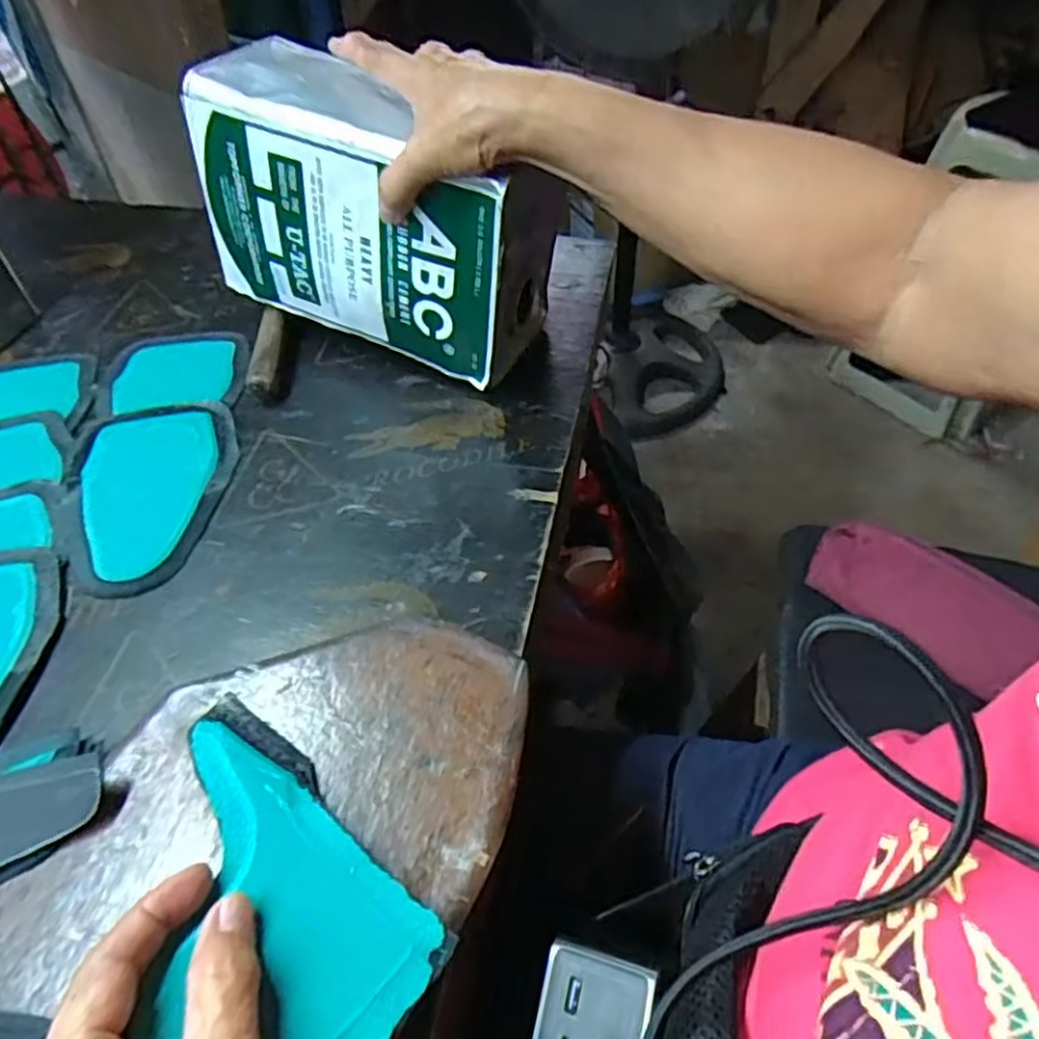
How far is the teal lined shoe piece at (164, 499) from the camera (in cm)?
46.5
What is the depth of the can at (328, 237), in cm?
50.6
